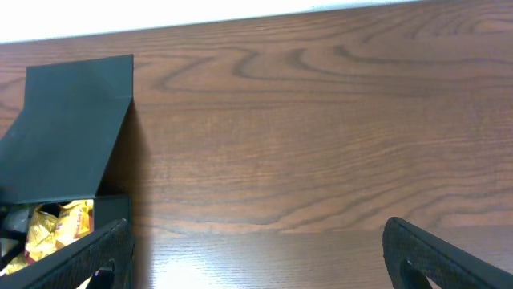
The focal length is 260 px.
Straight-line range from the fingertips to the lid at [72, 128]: 42.7 cm.
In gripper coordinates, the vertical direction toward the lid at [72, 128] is down.
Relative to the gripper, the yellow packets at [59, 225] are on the left.
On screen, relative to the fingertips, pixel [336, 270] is lower.
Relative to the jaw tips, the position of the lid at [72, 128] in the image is higher.
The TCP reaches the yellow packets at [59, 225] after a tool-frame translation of 28.7 cm left, 19.5 cm down and 22.0 cm forward.
